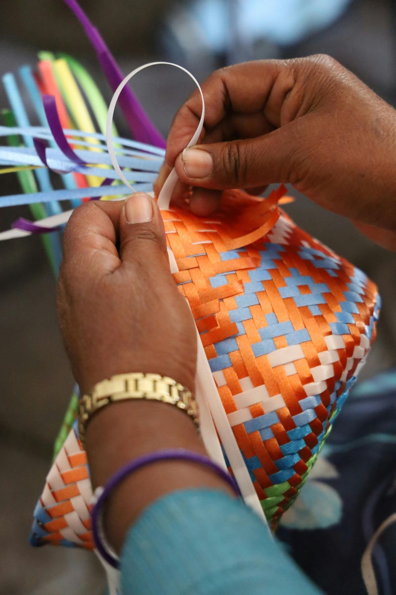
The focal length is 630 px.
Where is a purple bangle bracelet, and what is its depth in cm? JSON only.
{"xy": [135, 467], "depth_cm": 26.1}
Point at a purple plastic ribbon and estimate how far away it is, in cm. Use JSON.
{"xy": [56, 132], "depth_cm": 38.6}
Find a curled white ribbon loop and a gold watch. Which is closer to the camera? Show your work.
Curled white ribbon loop: at (109, 137), depth ≈ 36.7 cm
Gold watch: at (132, 392), depth ≈ 28.0 cm
Compare the depths: 28.0 < 36.7
Answer: gold watch
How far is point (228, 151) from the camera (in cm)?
38.2
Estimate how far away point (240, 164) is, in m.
0.382
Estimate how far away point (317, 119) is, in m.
0.380
